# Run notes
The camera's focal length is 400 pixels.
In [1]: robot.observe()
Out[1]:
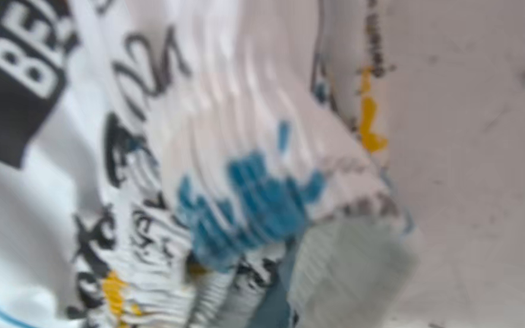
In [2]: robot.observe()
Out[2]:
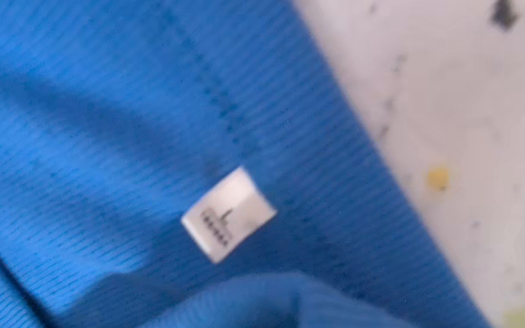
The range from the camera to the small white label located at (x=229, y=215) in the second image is eight centimetres.
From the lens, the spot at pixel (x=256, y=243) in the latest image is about eight centimetres away.
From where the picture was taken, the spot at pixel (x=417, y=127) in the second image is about seven centimetres away.
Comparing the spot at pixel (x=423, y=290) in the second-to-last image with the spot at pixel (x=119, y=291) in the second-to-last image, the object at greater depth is the spot at pixel (x=423, y=290) in the second-to-last image.
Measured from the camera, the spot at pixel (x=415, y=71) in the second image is seven centimetres away.
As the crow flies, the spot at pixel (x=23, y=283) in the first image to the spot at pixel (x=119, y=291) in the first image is two centimetres.
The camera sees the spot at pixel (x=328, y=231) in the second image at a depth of eight centimetres.
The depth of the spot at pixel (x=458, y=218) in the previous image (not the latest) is eleven centimetres.
